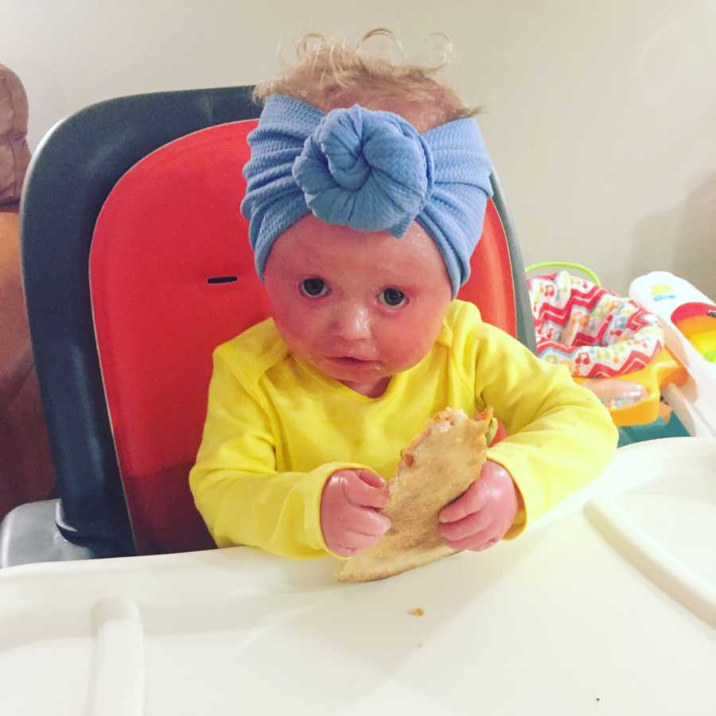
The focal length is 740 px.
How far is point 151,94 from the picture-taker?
798mm

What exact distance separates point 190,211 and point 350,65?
0.26 m

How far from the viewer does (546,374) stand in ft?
2.39

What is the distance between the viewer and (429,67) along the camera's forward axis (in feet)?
2.27

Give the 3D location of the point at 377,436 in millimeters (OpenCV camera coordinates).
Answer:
(19, 75, 711)

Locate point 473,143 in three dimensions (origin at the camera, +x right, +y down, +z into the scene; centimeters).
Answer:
(10, -18, 61)

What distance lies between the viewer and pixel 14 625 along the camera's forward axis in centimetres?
58

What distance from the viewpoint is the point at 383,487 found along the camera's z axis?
541 mm

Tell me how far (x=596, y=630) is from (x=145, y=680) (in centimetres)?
33

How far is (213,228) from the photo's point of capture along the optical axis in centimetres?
80

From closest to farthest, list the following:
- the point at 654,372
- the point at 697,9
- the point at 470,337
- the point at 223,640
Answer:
the point at 223,640
the point at 470,337
the point at 654,372
the point at 697,9

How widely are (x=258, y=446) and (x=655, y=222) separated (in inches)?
65.5

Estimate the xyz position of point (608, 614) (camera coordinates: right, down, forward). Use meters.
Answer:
(0.20, 0.20, 0.58)

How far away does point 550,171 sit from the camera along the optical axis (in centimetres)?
188

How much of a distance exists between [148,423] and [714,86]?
66.8 inches

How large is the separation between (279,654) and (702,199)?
6.08 feet

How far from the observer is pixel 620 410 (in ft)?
4.62

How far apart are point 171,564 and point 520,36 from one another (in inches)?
59.2

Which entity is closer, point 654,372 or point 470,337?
point 470,337

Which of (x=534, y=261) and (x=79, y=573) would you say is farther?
(x=534, y=261)

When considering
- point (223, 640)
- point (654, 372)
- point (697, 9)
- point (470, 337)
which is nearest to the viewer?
point (223, 640)

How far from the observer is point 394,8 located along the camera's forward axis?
5.32 feet

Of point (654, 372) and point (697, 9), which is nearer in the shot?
point (654, 372)
